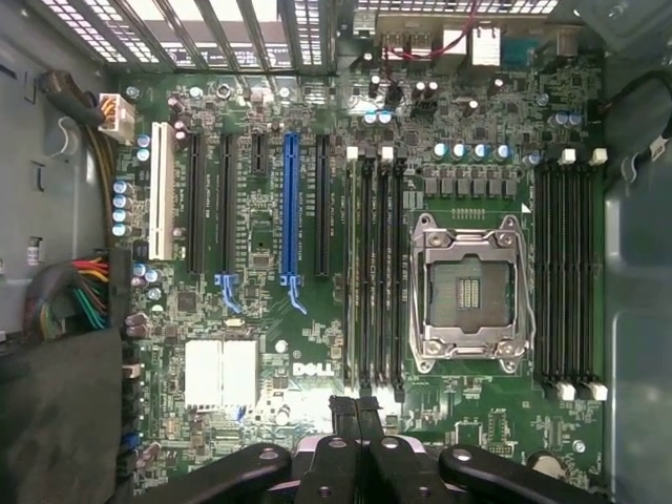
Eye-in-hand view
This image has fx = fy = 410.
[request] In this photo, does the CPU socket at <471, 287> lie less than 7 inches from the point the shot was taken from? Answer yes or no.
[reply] no
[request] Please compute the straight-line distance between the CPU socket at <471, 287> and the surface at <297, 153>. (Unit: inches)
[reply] 5.6 inches
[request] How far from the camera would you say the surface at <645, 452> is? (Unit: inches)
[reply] 9.4 inches
